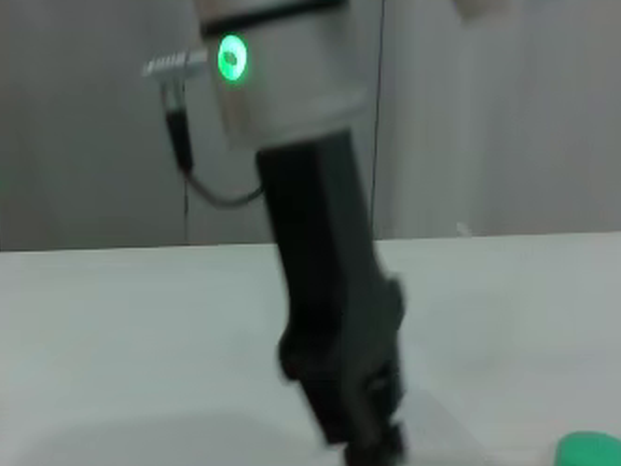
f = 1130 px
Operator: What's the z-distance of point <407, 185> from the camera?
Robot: 1.526 metres
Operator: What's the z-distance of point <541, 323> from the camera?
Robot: 0.717 metres
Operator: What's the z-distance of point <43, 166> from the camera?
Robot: 1.665 metres
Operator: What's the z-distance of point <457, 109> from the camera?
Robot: 1.326 metres
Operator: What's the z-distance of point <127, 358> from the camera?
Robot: 0.636 metres
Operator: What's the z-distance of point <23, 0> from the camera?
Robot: 1.569 metres
